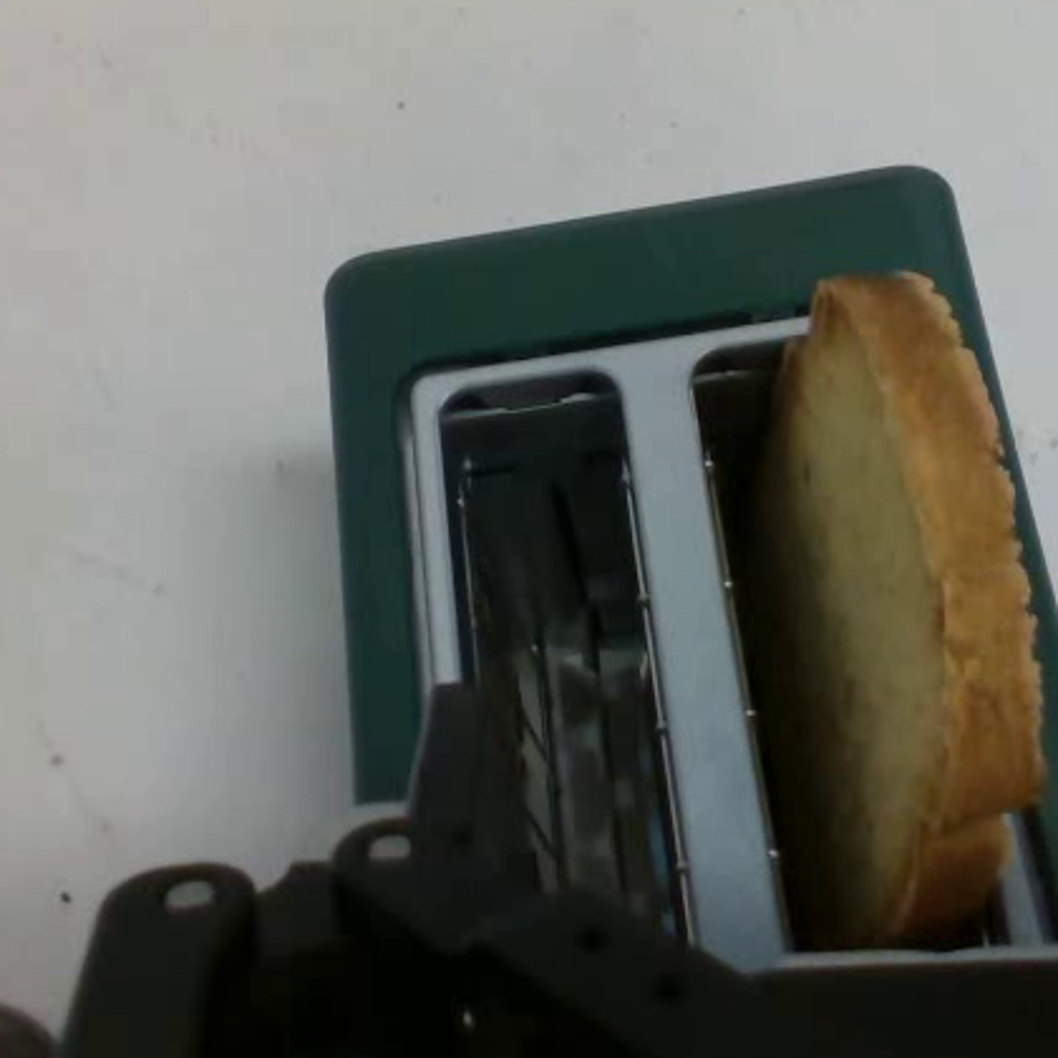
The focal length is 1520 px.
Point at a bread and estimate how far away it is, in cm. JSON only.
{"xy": [893, 631], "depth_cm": 22.8}
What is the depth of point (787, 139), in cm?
49.3
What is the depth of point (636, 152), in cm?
49.8
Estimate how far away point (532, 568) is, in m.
0.35
